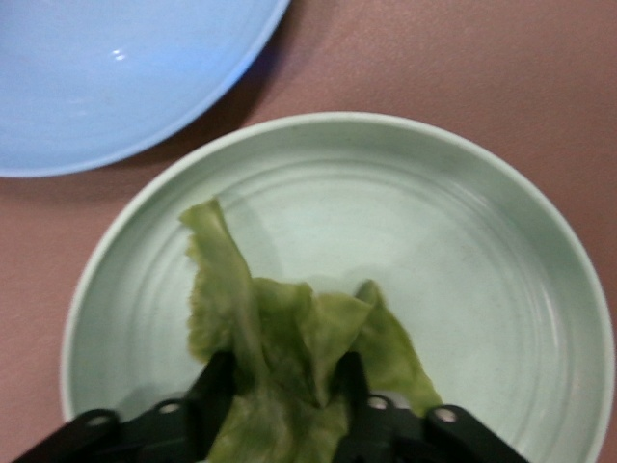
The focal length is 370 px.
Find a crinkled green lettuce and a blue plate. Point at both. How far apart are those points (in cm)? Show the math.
Crinkled green lettuce: pixel (287, 333), depth ≈ 14.4 cm
Blue plate: pixel (103, 77), depth ≈ 13.8 cm
Offset in the image plane ≈ 11.8 cm
Depth offset = 14.4 - 13.8 = 0.6 cm
Straight-line distance = sqrt(offset in the image plane^2 + depth offset^2) = sqrt(11.8^2 + 0.6^2) = 11.8 cm
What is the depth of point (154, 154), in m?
0.146
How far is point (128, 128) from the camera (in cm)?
13.1
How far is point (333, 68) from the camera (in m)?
0.143
